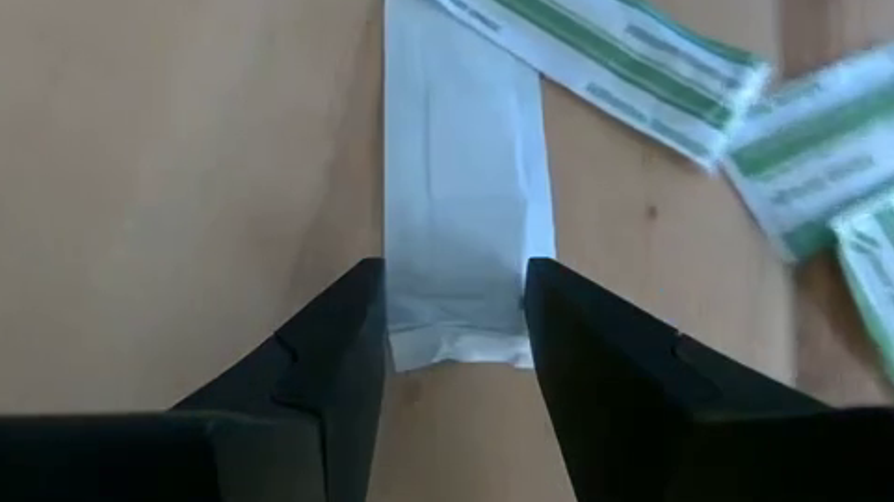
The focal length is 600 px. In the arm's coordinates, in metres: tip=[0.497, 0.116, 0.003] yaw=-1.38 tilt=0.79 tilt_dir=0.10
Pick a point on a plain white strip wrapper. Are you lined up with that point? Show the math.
Plain white strip wrapper: at (467, 198)
Where the gripper would land if it went straight down: (460, 287)
Error right in the picture ≈ 0.001 m
Error up in the picture ≈ 0.018 m
Picture right, in the arm's axes = (cos(yaw), sin(yaw)) = (cos(-1.38), sin(-1.38)) = (0.190, -0.982)
Picture up, in the arm's axes = (-sin(yaw), cos(yaw)) = (0.982, 0.190)
Move = error right × picture right + error up × picture up = 0.001 × (0.190, -0.982) + 0.018 × (0.982, 0.190) = (0.018, 0.002) m
New position = tip + move = (0.497, 0.116) + (0.018, 0.002) = (0.515, 0.118) m
Distance to move = √(0.018² + 0.002²) = 0.018 m
Lined up (within 0.02 m)? 0.018 < 0.02, so yes
